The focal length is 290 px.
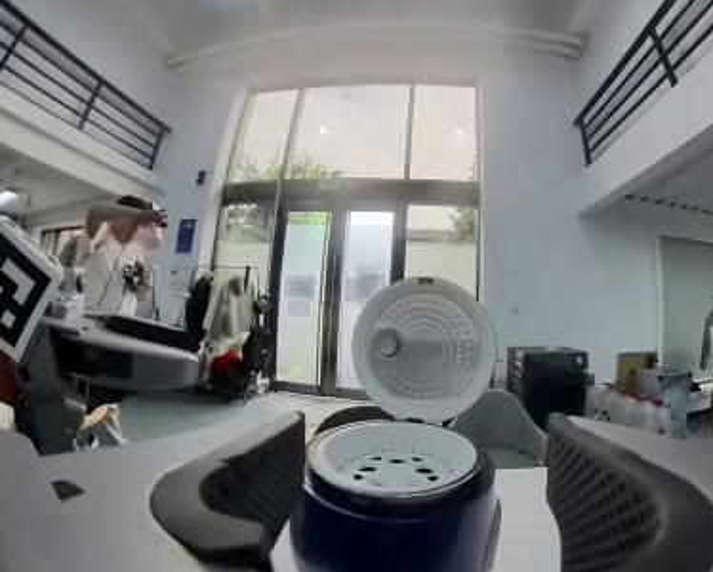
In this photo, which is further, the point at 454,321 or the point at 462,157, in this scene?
the point at 462,157

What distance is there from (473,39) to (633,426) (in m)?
5.379

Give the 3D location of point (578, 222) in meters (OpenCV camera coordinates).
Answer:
(2.844, -0.836, 3.008)

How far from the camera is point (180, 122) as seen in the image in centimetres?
459.3

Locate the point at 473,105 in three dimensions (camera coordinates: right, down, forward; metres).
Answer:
(1.695, -2.784, 3.729)

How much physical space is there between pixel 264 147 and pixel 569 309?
5140 mm

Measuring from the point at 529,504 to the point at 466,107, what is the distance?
4.760m

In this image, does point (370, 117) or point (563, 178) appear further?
point (370, 117)

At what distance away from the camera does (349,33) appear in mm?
3565

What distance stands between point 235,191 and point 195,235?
92.2 centimetres

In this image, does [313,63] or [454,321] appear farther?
[313,63]

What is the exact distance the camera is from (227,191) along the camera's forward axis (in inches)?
178.99

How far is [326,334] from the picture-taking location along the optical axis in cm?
400.2

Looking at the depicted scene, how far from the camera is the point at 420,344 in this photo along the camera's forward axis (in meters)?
0.538

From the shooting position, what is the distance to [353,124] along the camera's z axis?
4157mm

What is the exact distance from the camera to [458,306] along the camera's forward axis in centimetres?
52.2

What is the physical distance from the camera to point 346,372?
153.88 inches

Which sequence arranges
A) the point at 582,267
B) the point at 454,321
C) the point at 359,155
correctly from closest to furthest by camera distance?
1. the point at 454,321
2. the point at 582,267
3. the point at 359,155

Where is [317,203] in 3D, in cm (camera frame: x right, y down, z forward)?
(-58.9, -119.9, 418.7)

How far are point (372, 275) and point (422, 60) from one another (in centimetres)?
351.5

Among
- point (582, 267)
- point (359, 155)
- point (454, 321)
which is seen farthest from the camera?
point (359, 155)

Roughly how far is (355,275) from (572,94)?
432.3 cm

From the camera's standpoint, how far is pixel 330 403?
3.685 metres
